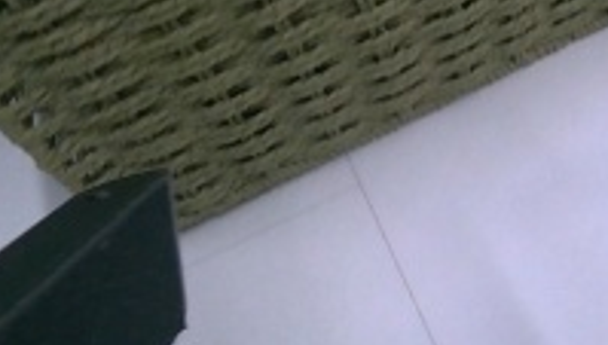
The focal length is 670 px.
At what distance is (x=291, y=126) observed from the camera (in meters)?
0.242

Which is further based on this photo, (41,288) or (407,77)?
(407,77)

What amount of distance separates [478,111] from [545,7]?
0.155ft

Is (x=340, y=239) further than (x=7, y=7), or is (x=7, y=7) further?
(x=340, y=239)

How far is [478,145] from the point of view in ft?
0.808

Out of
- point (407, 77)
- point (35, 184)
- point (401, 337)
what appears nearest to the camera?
point (401, 337)

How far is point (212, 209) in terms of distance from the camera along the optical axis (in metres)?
0.263

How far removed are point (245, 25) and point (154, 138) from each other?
2.05 inches

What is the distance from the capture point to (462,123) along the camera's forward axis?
0.254m

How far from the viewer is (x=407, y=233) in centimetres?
23.7

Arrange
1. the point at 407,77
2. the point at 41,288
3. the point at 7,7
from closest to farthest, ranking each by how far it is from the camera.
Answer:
the point at 41,288
the point at 7,7
the point at 407,77

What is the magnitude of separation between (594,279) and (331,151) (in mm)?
108

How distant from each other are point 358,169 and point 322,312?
58 mm

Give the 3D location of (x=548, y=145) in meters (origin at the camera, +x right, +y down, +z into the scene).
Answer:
(0.091, -0.010, 0.236)

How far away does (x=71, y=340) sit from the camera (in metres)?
0.074

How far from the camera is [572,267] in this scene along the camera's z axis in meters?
0.209

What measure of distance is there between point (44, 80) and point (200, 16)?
4.7 cm

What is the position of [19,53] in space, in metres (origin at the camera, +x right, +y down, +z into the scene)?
(-0.075, -0.033, 0.197)

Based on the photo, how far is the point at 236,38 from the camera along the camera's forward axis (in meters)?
0.211

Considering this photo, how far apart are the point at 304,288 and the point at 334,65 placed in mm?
79

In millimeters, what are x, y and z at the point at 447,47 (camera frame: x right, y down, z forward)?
(52, -45, 234)

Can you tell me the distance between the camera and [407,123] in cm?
26.2
